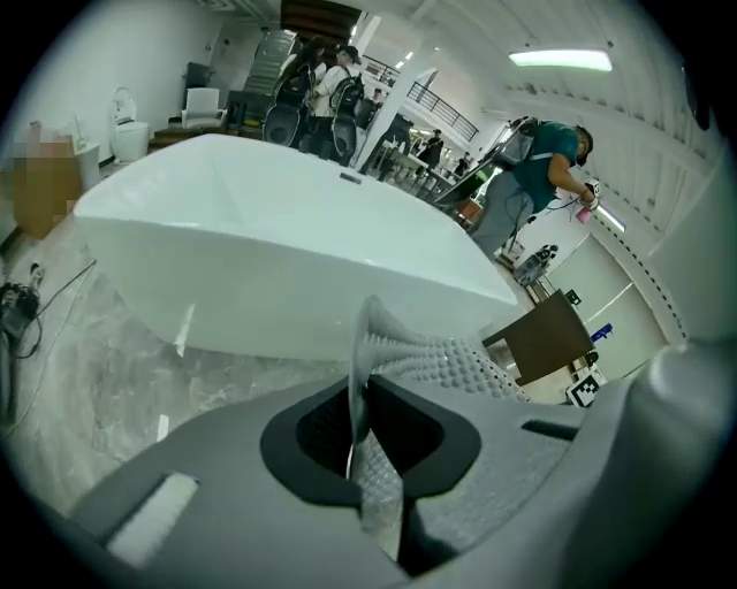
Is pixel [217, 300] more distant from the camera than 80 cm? no
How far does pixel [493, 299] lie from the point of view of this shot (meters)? approx. 0.522 m
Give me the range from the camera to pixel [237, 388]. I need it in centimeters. approx. 49.6 cm
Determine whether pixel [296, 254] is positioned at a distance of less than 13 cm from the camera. no
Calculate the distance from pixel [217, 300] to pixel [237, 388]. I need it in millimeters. approx. 410 mm
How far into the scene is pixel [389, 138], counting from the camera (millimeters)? approx. 2153 mm
